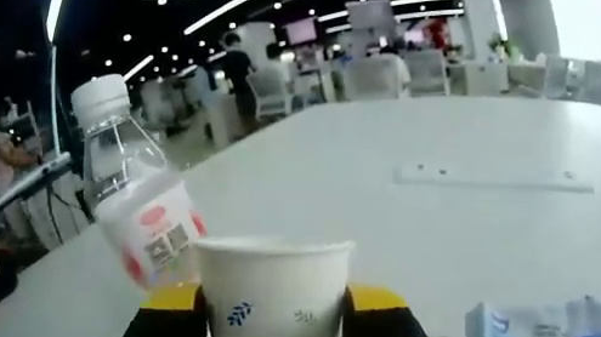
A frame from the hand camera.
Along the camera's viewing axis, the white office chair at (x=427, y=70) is 219.3 cm out.
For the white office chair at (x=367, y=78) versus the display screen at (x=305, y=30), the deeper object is the display screen.
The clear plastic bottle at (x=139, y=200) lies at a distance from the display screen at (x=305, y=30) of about 343.2 cm.
